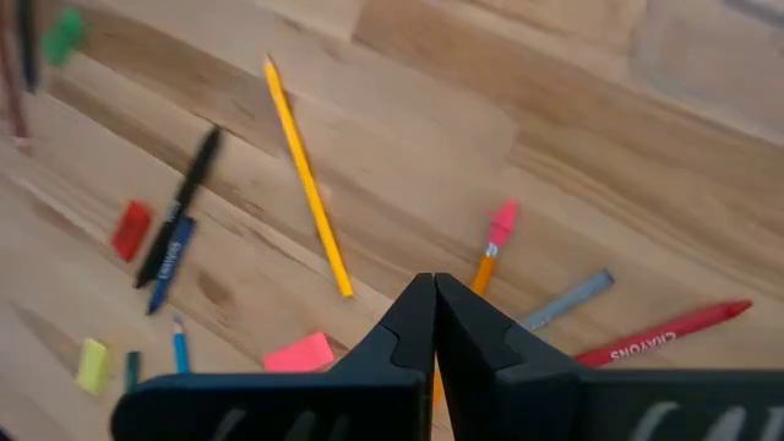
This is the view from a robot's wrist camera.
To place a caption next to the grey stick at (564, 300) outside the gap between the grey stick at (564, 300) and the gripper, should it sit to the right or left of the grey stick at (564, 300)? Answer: right
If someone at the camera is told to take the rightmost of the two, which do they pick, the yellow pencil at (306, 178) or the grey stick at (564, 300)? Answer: the grey stick
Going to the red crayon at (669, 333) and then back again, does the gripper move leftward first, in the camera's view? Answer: no
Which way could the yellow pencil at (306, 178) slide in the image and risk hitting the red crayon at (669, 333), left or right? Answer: right
